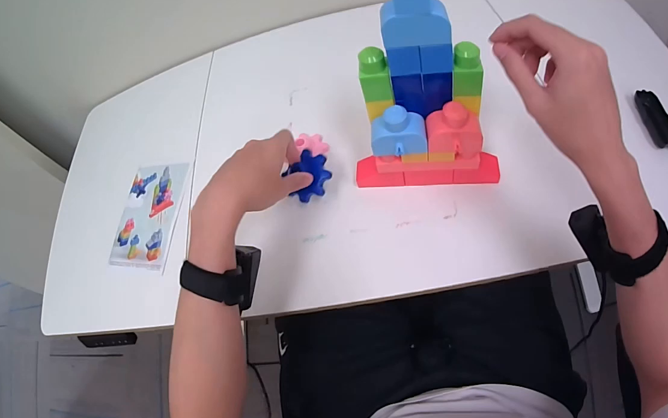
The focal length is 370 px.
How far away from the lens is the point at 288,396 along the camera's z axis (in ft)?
1.76

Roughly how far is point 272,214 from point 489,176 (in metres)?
0.31

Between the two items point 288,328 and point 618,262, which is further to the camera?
point 288,328

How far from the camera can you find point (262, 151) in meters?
0.40

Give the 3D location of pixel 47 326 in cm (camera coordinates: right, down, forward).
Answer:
(-58.7, 21.7, 55.6)

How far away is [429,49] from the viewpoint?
322 millimetres

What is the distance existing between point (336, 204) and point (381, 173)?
8.0cm

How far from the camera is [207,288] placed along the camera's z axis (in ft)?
1.12

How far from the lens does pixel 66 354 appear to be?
1.36m

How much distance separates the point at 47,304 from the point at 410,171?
2.428 feet

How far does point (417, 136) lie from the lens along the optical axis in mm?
404

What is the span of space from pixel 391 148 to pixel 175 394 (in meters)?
0.36

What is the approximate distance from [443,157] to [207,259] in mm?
293

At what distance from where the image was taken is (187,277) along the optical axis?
1.147ft

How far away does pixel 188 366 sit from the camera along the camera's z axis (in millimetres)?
323

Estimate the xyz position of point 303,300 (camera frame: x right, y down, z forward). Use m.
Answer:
(-0.039, 0.118, 0.468)

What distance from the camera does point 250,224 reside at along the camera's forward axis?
1.726ft

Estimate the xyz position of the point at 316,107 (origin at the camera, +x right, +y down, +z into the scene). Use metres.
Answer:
(-0.029, -0.170, 0.599)

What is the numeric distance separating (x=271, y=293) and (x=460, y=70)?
357mm
